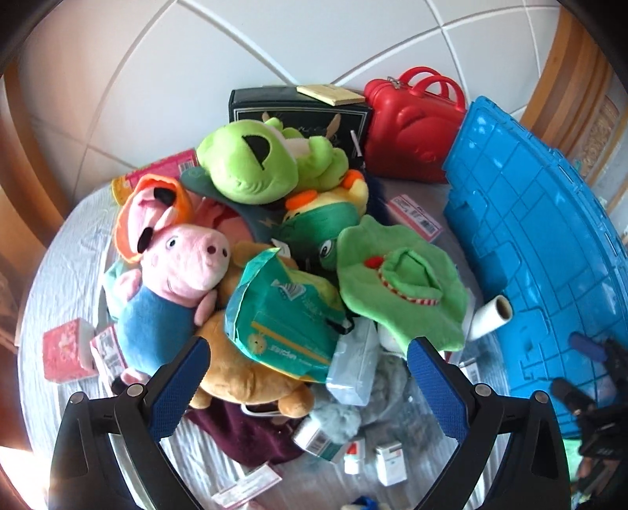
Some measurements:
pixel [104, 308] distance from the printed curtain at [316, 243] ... Not found
depth of the pink pig plush ... 20.3 centimetres
depth order the red case vs pixel [340, 358] - farther ... The red case
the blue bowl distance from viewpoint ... Not in view
depth of the white roll ... 29.7 centimetres
distance from pixel [277, 171] to pixel [338, 303] ... 15.8 centimetres
dark red cloth pixel ... [251, 436]
